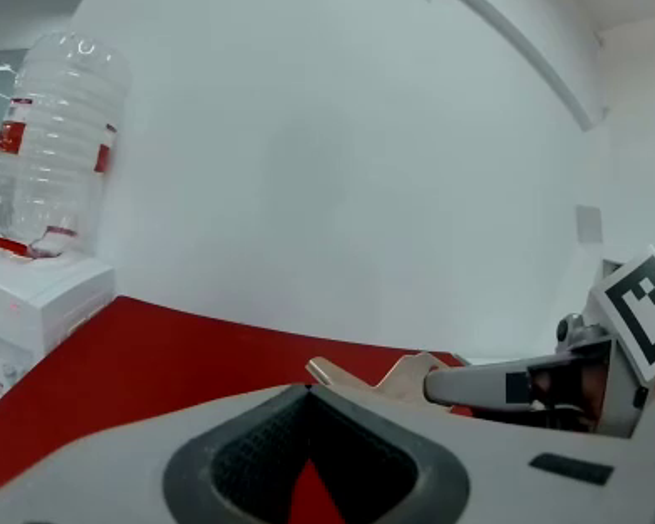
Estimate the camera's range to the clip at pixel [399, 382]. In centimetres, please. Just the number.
18.4

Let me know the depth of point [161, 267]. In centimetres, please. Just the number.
58.0

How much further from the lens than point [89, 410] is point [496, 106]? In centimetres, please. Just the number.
54.1

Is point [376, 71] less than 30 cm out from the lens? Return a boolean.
False

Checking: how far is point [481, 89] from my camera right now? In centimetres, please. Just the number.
74.5

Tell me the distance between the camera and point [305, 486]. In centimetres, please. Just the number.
27.4

